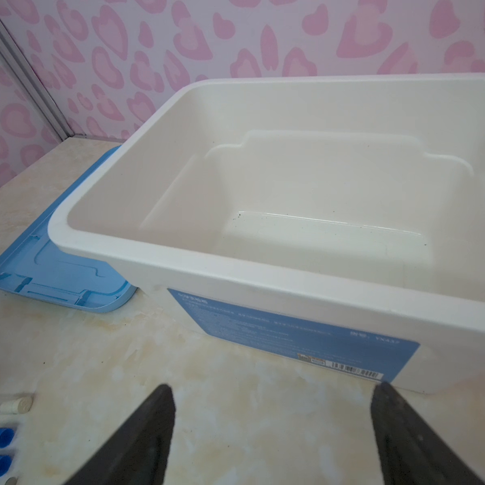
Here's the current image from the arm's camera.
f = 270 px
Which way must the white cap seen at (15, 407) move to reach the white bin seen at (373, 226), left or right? right
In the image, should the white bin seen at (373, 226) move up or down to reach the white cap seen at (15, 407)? down
